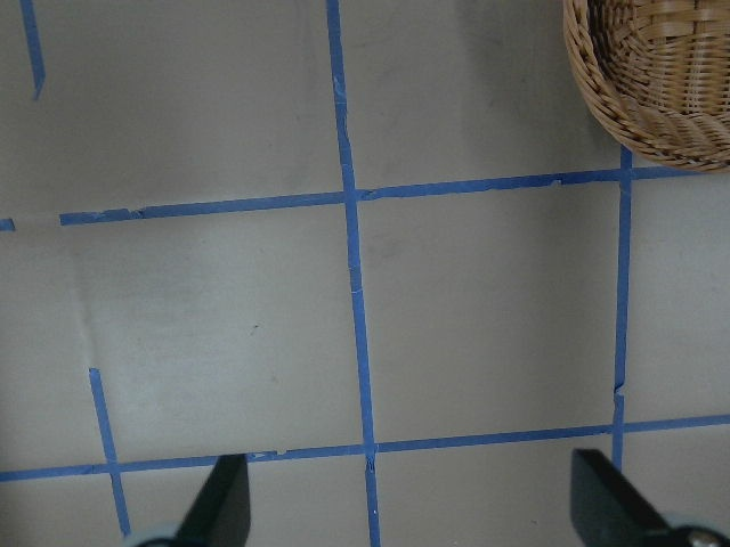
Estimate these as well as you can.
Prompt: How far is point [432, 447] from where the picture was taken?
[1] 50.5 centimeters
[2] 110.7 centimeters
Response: [1] 50.5 centimeters

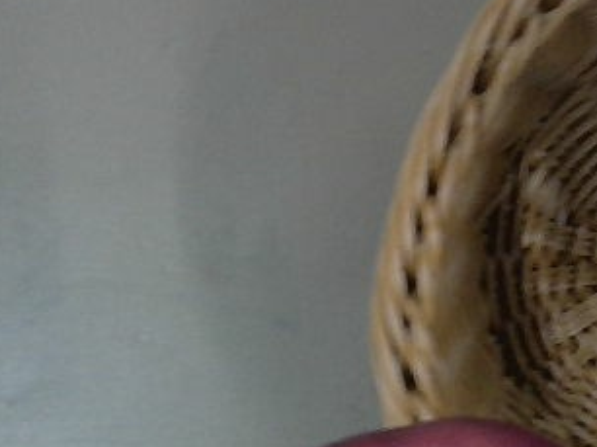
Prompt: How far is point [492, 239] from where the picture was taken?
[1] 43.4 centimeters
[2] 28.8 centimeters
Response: [2] 28.8 centimeters

